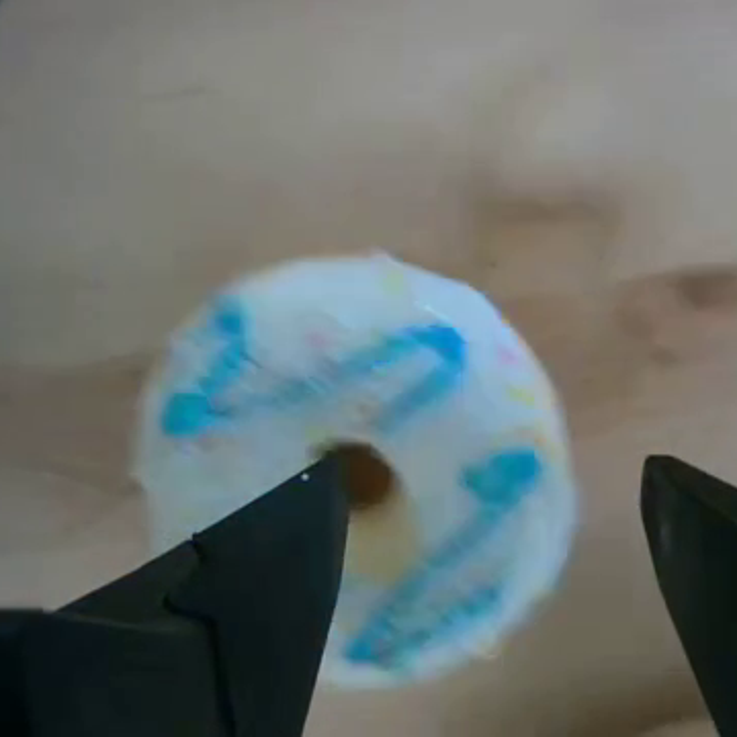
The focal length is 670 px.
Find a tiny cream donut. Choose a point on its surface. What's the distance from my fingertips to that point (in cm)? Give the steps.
Where the fingertips would meet: at (502, 490), depth ≈ 11.0 cm
Tiny cream donut: at (351, 355), depth ≈ 10.8 cm
Forward = object depth - fingertip depth = 10.8 - 11.0 = -0.2 cm
Right of the fingertips ≈ -2.5 cm
Down from the fingertips ≈ -2.2 cm
Distance = sqrt(forward^2 + right^2 + down^2) = sqrt((-0.2)^2 + (-2.5)^2 + (-2.2)^2) = 3.3 cm
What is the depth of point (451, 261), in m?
0.133
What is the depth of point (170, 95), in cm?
13.3
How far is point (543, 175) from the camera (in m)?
0.126
